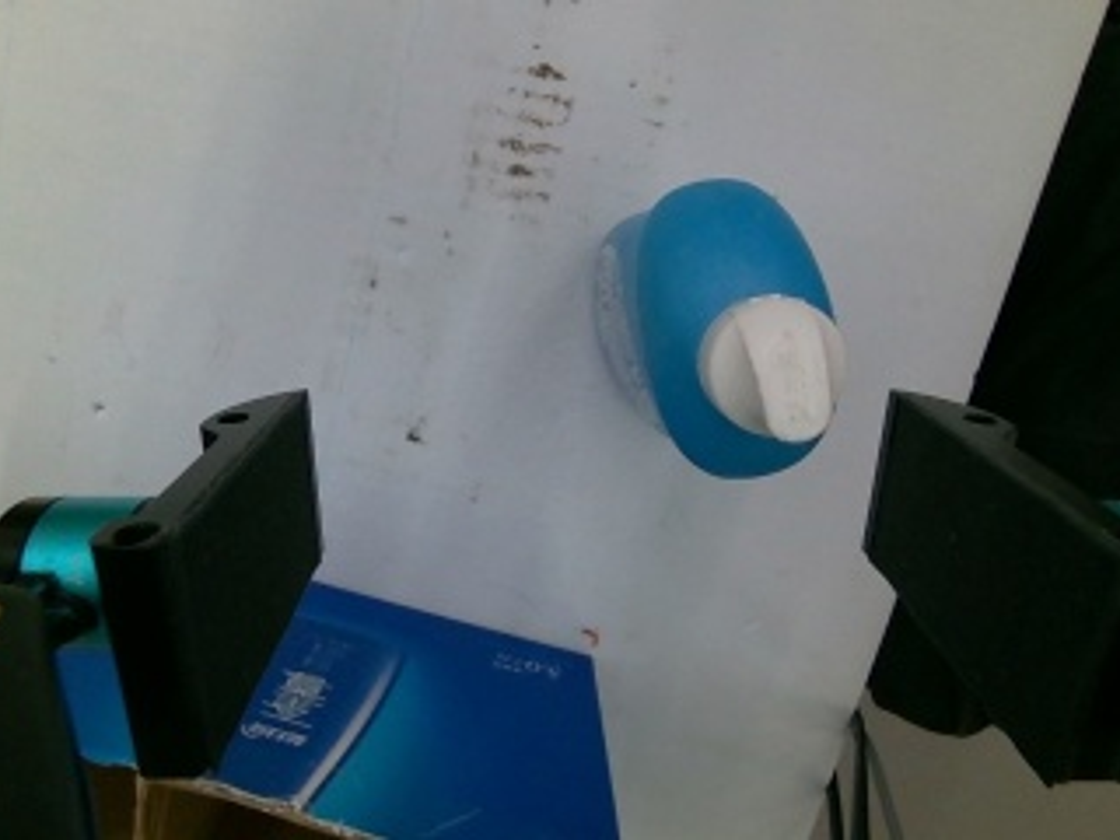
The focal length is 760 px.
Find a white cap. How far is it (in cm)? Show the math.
Pixel: (771, 341)
Endpoints: (705, 347), (840, 384)
Size in pixels = sqrt((840 - 705)^2 + (384 - 347)^2) = 140 px
Real size: about 3.2 cm
Distance = focal length * real size / size in pixels = 760 * 3.2 / 140 = 17.4 cm
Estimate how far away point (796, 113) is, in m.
0.348
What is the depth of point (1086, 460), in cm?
38.4
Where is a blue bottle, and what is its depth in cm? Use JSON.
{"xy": [722, 341], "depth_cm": 17.8}
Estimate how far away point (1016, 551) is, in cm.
7.8
